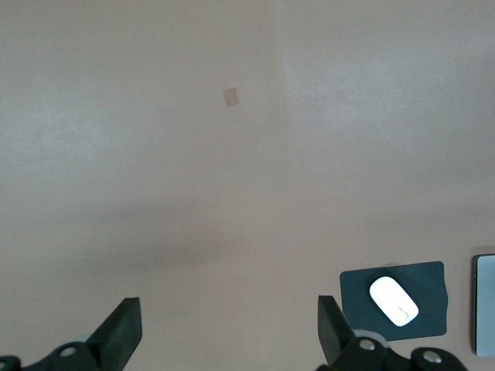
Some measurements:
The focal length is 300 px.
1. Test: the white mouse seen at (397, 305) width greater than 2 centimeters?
yep
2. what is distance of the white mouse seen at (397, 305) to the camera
approximately 57.8 centimeters
